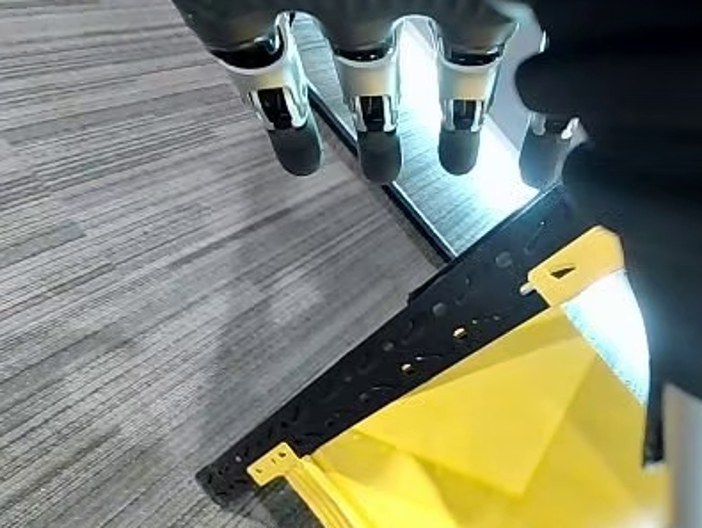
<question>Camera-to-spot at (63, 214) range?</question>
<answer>About 71.5 cm.</answer>
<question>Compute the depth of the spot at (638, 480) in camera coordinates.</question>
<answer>It's roughly 67.5 cm from the lens.</answer>
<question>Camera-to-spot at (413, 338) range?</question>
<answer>About 34.2 cm from the camera.</answer>
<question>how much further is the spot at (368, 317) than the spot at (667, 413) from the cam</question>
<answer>The spot at (368, 317) is 79.9 cm farther back.</answer>
